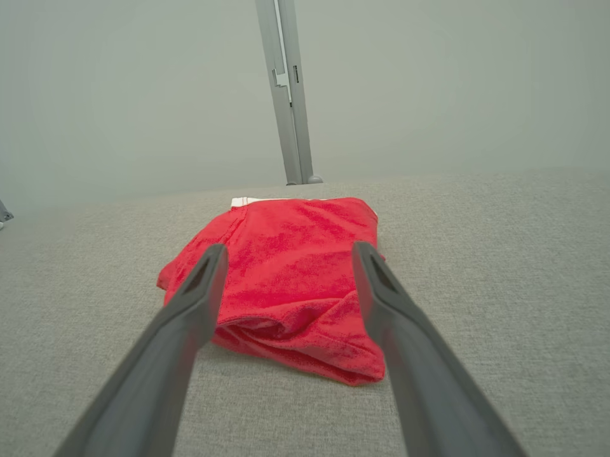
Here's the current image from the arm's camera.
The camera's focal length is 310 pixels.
If I drew a straight line from the spot at (211, 94) to the spot at (546, 388), how long would it be (metres)? Tell me briefly.

I get 0.762 metres.

Say which is nearer to the lens: the spot at (528, 131) or the spot at (546, 388). Tell me briefly.

Looks like the spot at (546, 388).

how far is the spot at (126, 278) from the spot at (269, 87) in real life
Give it in metres. Tell me briefly.

Approximately 0.549 metres.

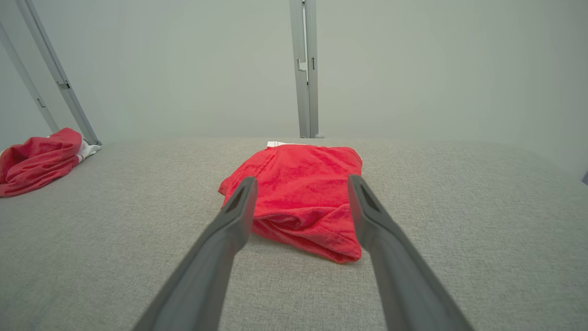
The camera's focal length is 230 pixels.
If I drew a straight line from the spot at (354, 117) to the spot at (338, 77), how long would it be (metres)? Tell me briefly.

I get 0.145 metres.

Say which is nearer to the lens: the spot at (237, 299) or the spot at (338, 77). Tell me briefly.

Looks like the spot at (237, 299).

how far is the spot at (237, 299) from the spot at (159, 127) in real life
Give it in metres. Tell me briefly.

Approximately 0.960 metres.

